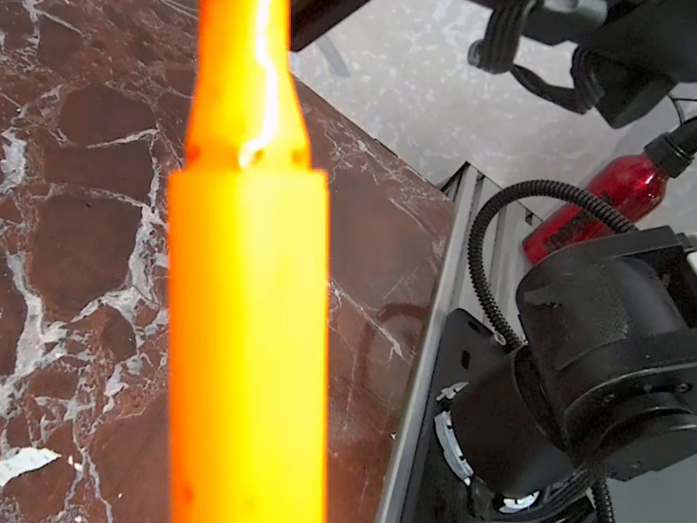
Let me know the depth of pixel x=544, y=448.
12.6 in
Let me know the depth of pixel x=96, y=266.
11.7 in
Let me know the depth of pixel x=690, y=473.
20.0 in
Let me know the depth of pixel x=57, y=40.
14.9 in
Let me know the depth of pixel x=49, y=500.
8.8 in
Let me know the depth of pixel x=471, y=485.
13.6 in
